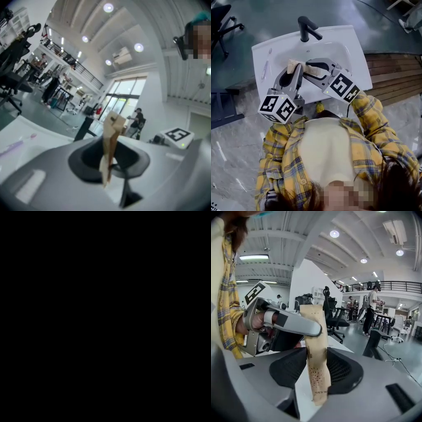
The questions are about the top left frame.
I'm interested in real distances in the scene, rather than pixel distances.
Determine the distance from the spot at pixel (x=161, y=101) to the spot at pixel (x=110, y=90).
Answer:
That's roughly 412 centimeters.
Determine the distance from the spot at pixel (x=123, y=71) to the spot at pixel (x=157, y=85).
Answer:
That's roughly 306 centimeters.
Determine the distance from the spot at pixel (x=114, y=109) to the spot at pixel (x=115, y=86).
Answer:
That's roughly 231 centimeters.
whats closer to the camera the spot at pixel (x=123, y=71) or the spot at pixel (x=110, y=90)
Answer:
The spot at pixel (x=123, y=71) is the nearer one.
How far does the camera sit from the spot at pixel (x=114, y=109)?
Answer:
It's roughly 428 centimeters from the lens.
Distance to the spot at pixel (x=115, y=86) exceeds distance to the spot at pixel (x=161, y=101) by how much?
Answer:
The spot at pixel (x=115, y=86) is farther by 340 centimeters.
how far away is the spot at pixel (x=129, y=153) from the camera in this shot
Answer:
It's 6 centimeters away.
